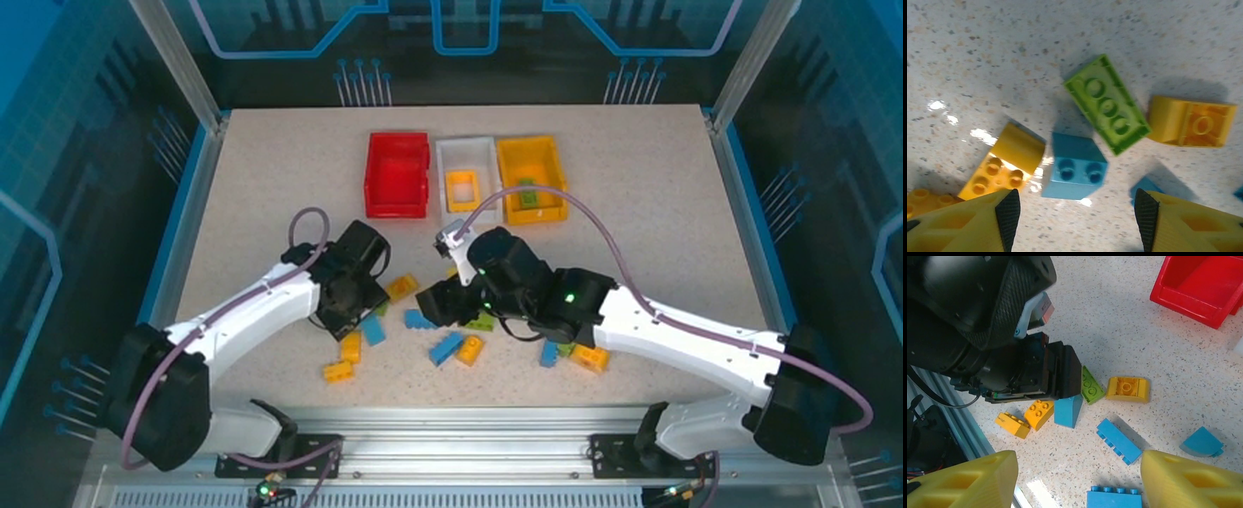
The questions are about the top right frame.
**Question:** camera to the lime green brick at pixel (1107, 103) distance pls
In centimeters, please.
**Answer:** 13.6 cm

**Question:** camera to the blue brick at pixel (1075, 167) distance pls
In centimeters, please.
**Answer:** 11.3 cm

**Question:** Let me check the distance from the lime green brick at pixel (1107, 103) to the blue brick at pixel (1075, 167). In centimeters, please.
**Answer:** 4.9 cm

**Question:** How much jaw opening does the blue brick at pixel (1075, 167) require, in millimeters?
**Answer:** 32 mm

